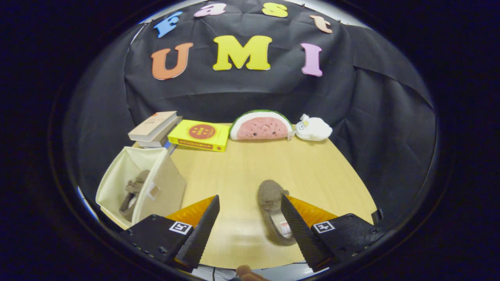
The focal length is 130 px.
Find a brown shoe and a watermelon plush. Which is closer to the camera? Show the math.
Brown shoe: pixel (270, 192), depth ≈ 28.4 cm
Watermelon plush: pixel (263, 124), depth ≈ 56.6 cm
Depths: 28.4 < 56.6
Closer: brown shoe
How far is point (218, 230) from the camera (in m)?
0.235
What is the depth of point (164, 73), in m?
0.562
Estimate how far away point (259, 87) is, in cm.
74.4
